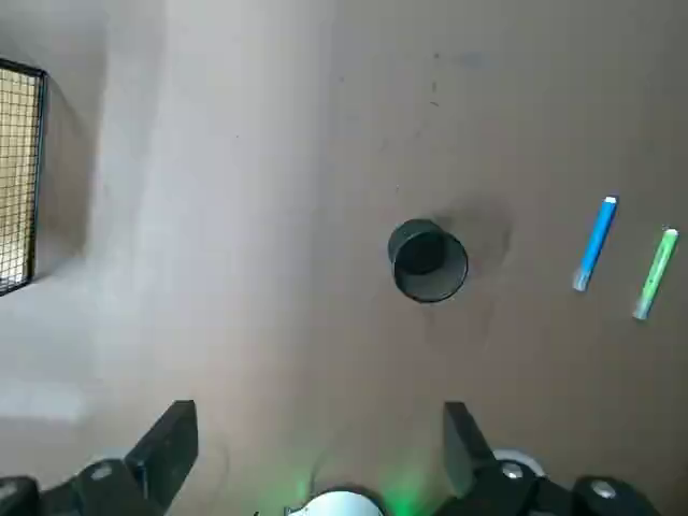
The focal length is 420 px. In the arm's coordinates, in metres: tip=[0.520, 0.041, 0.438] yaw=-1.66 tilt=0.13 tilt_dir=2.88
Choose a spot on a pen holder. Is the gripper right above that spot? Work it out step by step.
Pen holder: pixel (428, 261)
Where the gripper would land: (346, 224)
Error right in the image ≈ 0.109 m
Error up in the image ≈ -0.043 m
Image right, in the arm's axes = (cos(yaw), sin(yaw)) = (cos(-1.66), sin(-1.66)) = (-0.089, -0.996)
Image up, in the arm's axes = (-sin(yaw), cos(yaw)) = (0.996, -0.089)
Move = error right * image right + error up * image up = 0.109 * (-0.089, -0.996) + (-0.043) * (0.996, -0.089) = (-0.053, -0.105) m
Goal = tip + move = (0.520, 0.041) + (-0.053, -0.105) = (0.467, -0.064) m
Distance to move = sqrt((-0.053)^2 + (-0.105)^2) = 0.118 m
Lined up (within 0.02 m)? 0.118 >= 0.02, so no
